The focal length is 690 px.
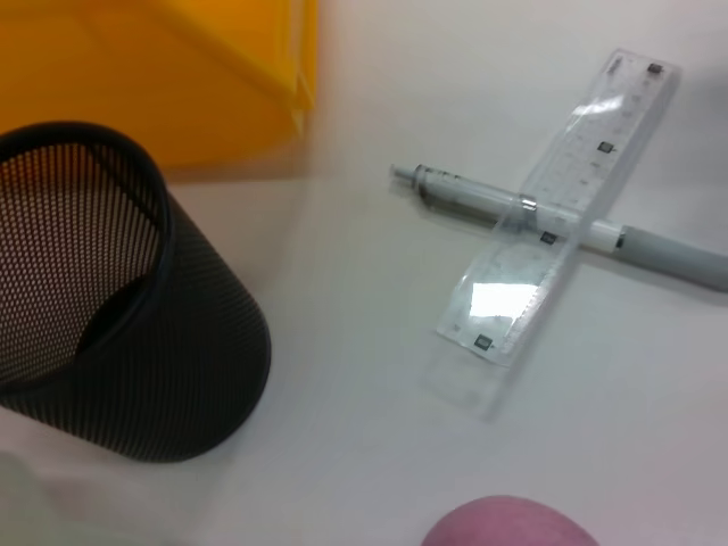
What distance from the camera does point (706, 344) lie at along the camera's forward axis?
250 millimetres

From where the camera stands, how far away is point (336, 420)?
0.854ft

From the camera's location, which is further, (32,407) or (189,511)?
(189,511)

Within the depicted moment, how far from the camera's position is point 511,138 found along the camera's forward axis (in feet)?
0.985

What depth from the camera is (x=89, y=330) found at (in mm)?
279

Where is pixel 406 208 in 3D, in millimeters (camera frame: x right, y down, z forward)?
(21, -28, 294)

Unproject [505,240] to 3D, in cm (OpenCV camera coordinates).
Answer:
(5.8, -1.4, 26.8)

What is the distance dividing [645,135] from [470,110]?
74 mm

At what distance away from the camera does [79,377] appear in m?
0.173

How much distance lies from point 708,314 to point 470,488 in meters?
0.107

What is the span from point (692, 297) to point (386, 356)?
11.5cm

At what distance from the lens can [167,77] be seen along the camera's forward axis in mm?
250

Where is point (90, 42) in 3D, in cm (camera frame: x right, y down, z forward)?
(-8.8, -7.7, 23.2)

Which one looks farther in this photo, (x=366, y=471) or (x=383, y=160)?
(x=383, y=160)

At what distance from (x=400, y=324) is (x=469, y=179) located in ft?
0.221

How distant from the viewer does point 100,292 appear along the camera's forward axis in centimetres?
27.7

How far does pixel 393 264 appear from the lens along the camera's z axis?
0.932 feet

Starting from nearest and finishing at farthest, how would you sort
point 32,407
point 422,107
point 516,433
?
1. point 32,407
2. point 516,433
3. point 422,107

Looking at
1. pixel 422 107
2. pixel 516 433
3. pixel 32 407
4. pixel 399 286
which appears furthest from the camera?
pixel 422 107

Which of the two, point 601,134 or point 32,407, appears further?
point 601,134

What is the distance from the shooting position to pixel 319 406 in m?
0.264

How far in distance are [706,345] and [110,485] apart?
0.225 m

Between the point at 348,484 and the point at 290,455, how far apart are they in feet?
0.080
